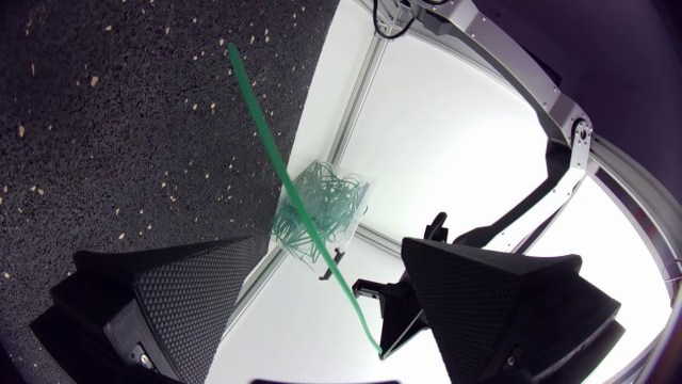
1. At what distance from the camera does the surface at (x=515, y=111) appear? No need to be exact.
about 54 cm
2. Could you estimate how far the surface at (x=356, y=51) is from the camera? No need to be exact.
about 52 cm
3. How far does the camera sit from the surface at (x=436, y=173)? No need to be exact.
about 73 cm
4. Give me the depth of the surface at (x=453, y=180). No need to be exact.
about 72 cm
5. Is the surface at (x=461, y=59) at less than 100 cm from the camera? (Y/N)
Y
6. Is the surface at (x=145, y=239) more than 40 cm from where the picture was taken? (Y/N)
N
